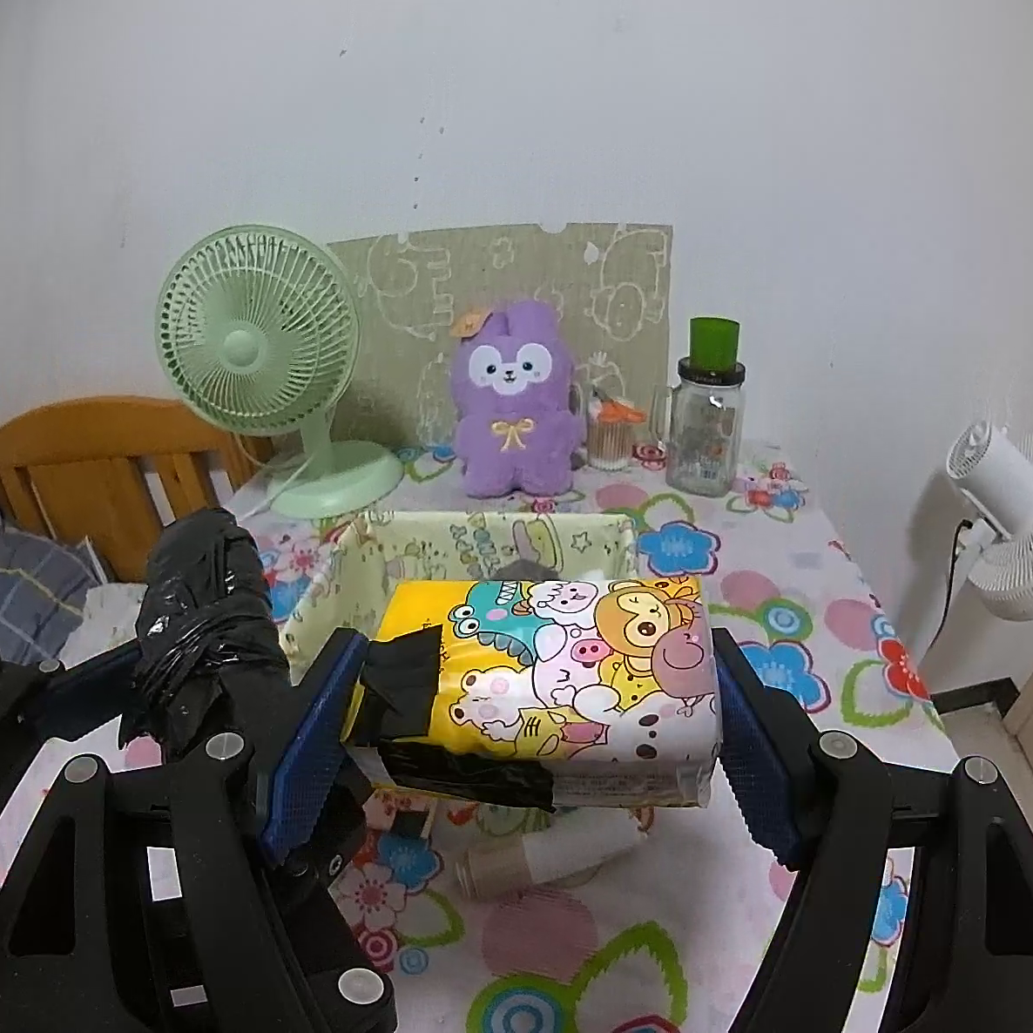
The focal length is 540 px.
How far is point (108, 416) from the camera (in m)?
0.680
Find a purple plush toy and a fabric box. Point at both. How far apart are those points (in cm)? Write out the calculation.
Purple plush toy: at (513, 410), depth: about 55.6 cm
Fabric box: at (361, 550), depth: about 36.3 cm
Difference across the image: about 16.3 cm
Depth difference = 55.6 - 36.3 = 19.3 cm
Distance = sqrt(difference across the image^2 + depth difference^2) = sqrt(16.3^2 + 19.3^2) = 25.3 cm
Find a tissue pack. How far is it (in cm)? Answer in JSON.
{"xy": [578, 667], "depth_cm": 10.0}
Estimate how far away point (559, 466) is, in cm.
57.4
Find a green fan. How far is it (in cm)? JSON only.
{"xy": [260, 345], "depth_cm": 42.6}
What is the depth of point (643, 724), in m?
0.087
